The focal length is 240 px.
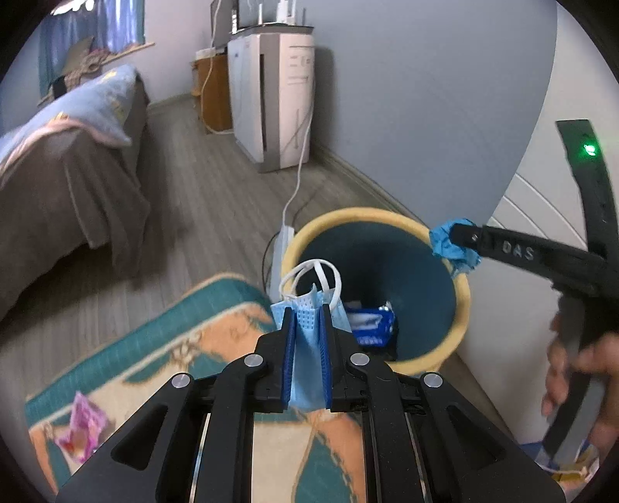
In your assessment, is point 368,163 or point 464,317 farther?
point 368,163

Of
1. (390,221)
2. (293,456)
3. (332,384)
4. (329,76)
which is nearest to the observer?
(332,384)

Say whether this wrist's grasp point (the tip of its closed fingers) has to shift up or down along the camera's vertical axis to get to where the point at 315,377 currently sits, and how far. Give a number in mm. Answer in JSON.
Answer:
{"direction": "down", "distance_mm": 24}

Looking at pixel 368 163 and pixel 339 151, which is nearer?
pixel 368 163

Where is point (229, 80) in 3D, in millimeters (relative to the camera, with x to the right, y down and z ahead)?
(-370, -805, 832)

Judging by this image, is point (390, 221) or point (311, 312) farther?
point (390, 221)

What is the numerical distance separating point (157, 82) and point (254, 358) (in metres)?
3.190

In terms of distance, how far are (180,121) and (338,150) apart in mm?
1460

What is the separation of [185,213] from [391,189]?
71.1 cm

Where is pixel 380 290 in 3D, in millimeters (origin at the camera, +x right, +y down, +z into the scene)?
(148, 75, 490)

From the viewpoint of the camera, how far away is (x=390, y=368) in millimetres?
71

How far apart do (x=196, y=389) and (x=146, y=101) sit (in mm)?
2314

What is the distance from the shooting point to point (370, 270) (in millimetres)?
458

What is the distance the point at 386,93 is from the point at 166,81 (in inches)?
109.23

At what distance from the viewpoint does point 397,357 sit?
42.4 centimetres

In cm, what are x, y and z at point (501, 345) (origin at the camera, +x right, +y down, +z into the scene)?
(39.2, 18.5, 34.7)

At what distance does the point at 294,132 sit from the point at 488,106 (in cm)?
71.4

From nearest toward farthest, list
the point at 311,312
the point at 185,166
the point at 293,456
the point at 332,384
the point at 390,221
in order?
the point at 332,384
the point at 311,312
the point at 293,456
the point at 390,221
the point at 185,166

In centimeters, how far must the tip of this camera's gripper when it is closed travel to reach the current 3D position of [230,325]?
17.1

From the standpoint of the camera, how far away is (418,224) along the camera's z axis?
361mm

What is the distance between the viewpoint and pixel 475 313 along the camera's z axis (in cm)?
39.7

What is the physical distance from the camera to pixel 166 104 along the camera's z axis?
6.661ft

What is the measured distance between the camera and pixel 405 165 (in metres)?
0.640

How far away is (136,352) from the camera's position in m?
0.220

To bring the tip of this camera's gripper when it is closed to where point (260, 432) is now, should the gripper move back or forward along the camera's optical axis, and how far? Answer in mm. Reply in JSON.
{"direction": "forward", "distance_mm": 59}

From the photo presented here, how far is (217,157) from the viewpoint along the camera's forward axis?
40.49 inches

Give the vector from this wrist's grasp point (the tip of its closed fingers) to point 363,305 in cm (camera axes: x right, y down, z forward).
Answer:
(12.2, 8.2, 40.4)
